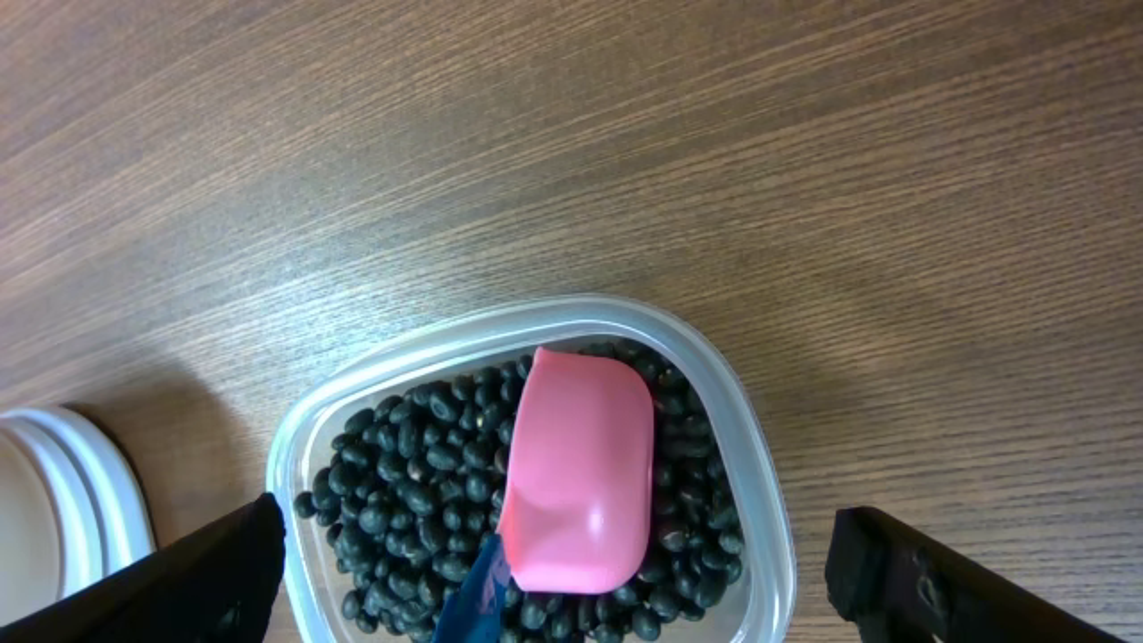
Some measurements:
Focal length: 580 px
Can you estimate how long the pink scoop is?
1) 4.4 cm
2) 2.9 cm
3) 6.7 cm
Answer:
3
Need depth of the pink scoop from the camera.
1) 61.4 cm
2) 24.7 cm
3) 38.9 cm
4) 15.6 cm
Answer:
4
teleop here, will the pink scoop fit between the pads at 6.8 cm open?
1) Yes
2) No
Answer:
1
